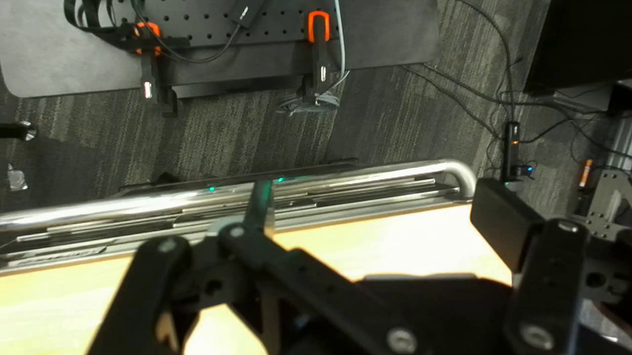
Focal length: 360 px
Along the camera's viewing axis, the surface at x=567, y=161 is 1.73 m out.
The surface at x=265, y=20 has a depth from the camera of 0.51 m.
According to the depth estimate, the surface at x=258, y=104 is 1.34 m from the camera.
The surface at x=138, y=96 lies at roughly 1.26 m from the camera.
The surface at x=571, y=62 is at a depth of 1.45 m.
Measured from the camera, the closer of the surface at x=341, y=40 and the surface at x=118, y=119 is the surface at x=341, y=40.
